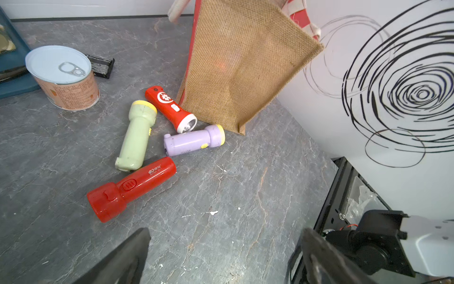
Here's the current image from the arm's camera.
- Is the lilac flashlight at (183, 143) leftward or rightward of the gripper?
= left
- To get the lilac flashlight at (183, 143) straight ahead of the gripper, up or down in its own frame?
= down
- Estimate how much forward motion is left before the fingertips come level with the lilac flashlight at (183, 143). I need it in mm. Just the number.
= 207
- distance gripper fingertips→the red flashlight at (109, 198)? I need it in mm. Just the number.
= 194
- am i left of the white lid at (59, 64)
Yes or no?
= No
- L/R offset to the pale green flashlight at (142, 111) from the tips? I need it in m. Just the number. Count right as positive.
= -0.149
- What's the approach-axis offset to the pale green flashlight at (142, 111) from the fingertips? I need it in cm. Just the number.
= 21.8
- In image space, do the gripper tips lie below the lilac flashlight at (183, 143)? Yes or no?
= Yes
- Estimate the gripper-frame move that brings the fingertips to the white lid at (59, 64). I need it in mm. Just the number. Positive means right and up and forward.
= -259, 80, 211
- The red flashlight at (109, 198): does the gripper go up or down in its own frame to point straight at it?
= down
